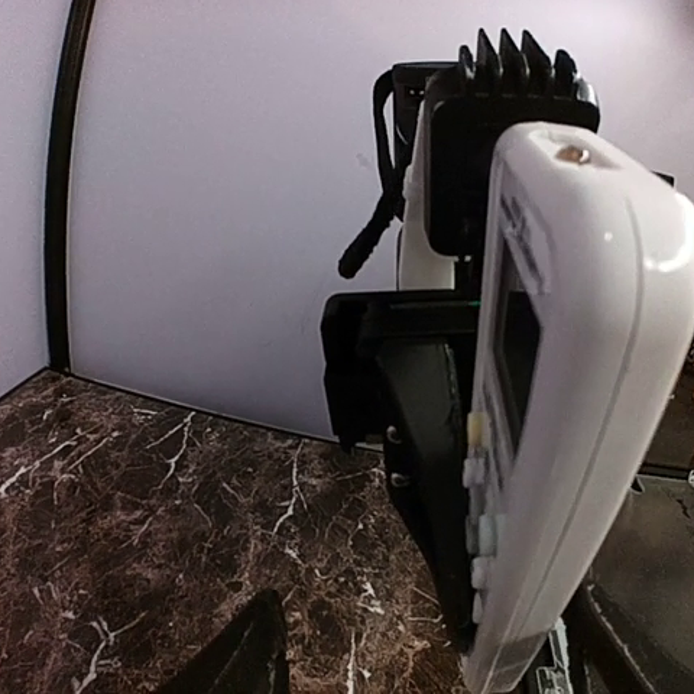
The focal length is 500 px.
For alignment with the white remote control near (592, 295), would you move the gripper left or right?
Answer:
Right.
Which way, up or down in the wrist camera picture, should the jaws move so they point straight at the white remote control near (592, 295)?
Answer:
Up.
